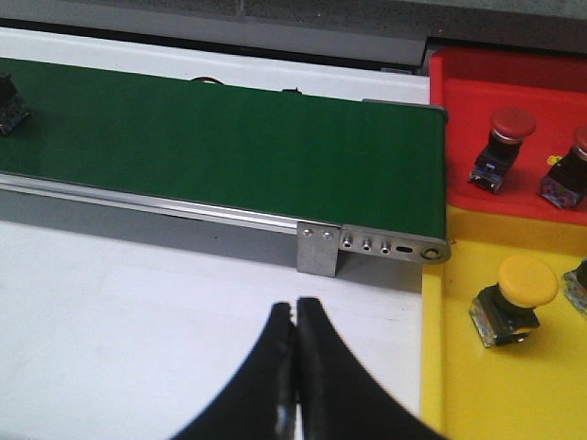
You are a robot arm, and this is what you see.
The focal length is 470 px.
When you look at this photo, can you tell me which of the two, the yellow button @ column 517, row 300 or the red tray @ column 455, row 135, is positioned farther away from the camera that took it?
the red tray
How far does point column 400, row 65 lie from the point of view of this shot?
approximately 22.9 inches
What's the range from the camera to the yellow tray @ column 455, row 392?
approximately 13.3 inches
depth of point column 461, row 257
approximately 16.1 inches
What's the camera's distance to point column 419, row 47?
approximately 21.8 inches
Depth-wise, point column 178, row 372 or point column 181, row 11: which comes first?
point column 178, row 372
